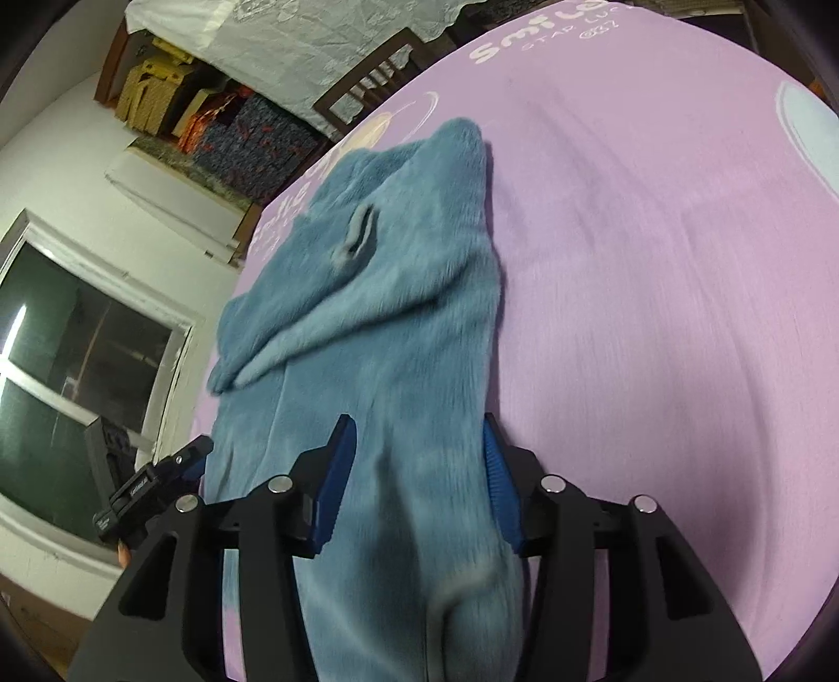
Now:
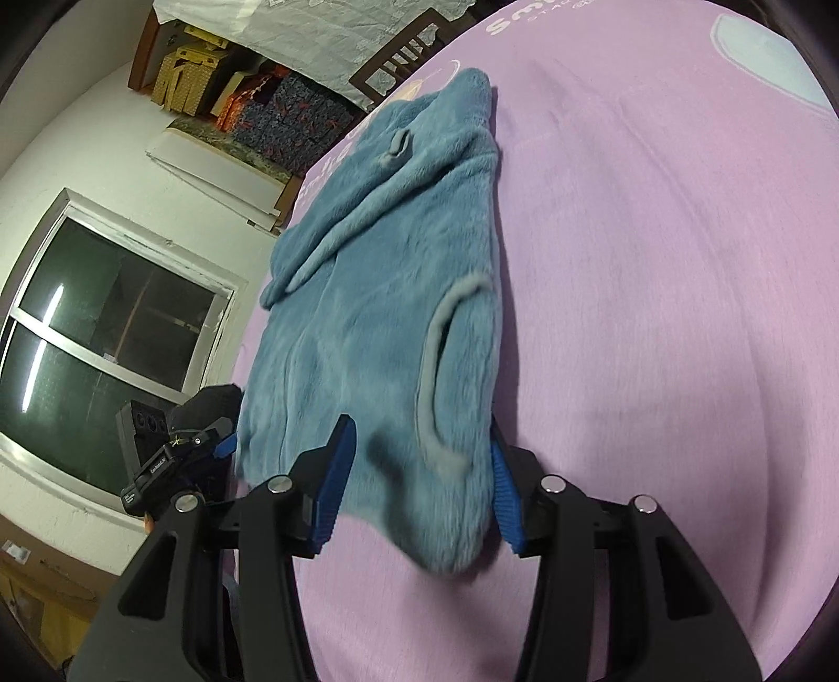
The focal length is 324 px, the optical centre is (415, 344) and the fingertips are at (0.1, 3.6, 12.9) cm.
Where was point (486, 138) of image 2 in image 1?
[488, 260]
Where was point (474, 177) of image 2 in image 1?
[472, 335]
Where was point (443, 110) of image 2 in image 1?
[422, 184]
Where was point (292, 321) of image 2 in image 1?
[243, 429]
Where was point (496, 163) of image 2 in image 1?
[499, 299]
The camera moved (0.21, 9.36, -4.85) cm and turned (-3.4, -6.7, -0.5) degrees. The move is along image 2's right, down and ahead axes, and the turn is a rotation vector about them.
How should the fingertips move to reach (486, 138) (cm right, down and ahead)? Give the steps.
Match in image 1: (488, 260)
Lens distortion: too large to triangulate
Depth ≈ 18.5 cm
Right of the camera ≈ 4.9 cm
Down from the camera ≈ -14.1 cm
From the fingertips = (right, down, depth) - fingertips = (4.9, -14.1, 18.5) - (0.1, 3.6, 12.9) = (4.8, -17.7, 5.6) cm
Between the fingers? no
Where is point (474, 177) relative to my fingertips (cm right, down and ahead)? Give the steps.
Match in image 1: (472, 335)
Lens distortion: too large to triangulate
Depth ≈ 18.0 cm
Right of the camera ≈ 3.7 cm
Down from the camera ≈ -10.4 cm
From the fingertips = (right, down, depth) - fingertips = (3.7, -10.4, 18.0) - (0.1, 3.6, 12.9) = (3.6, -14.0, 5.1) cm
Between the fingers? no
